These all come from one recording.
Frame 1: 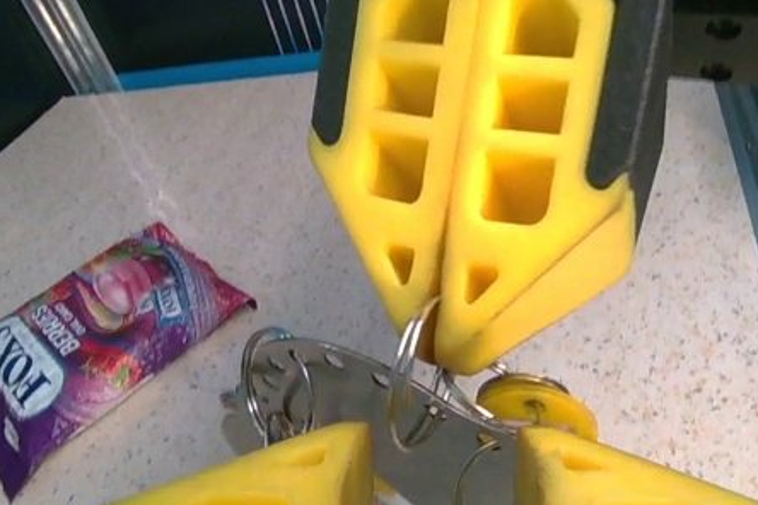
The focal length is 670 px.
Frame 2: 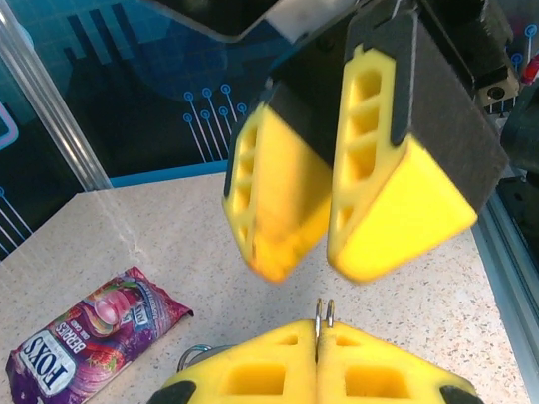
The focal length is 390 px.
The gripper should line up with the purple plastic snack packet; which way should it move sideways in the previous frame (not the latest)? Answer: left
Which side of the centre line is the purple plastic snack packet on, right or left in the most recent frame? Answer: left
